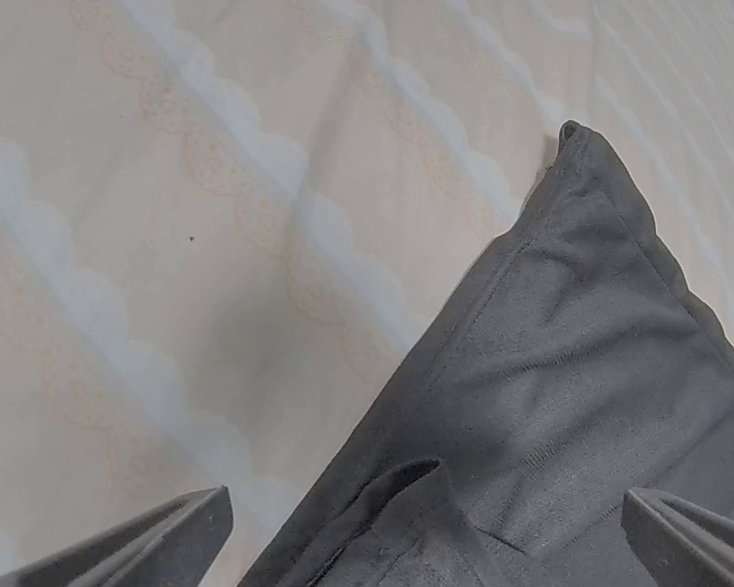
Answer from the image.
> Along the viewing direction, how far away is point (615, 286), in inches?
~7.1 in
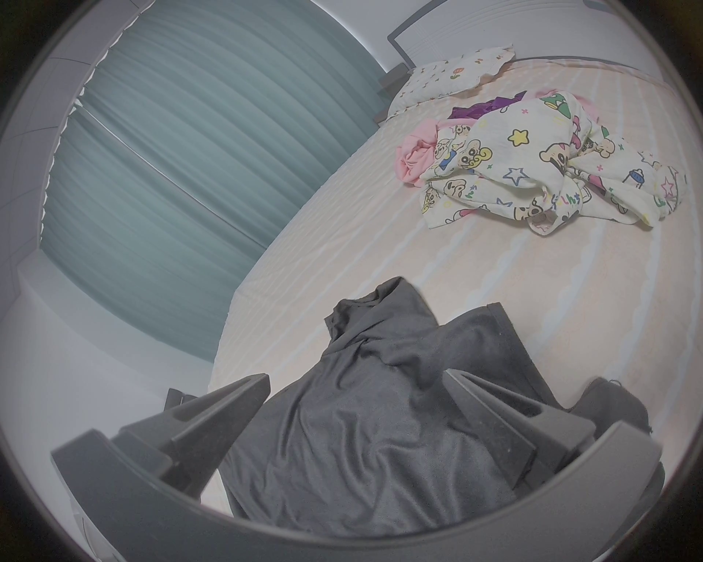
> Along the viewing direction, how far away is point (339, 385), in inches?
~8.9 in
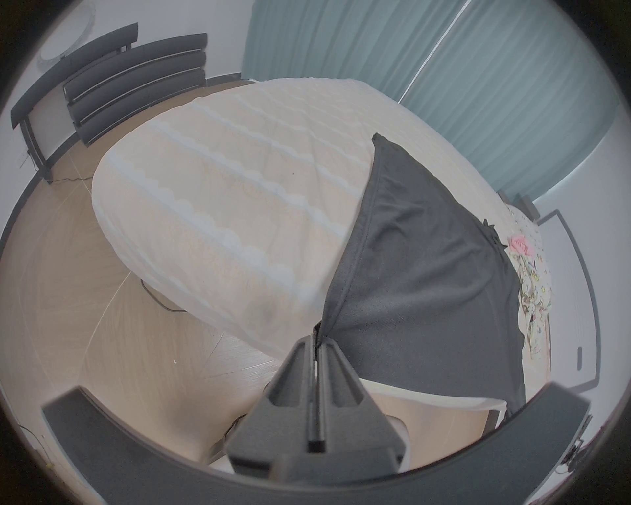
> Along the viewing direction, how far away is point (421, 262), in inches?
~8.0 in
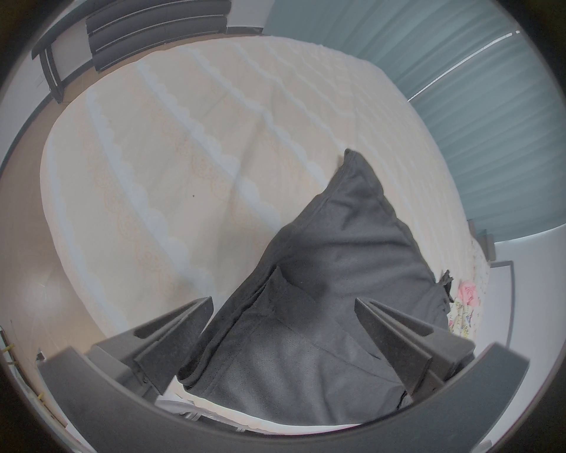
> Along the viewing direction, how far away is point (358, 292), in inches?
~5.8 in
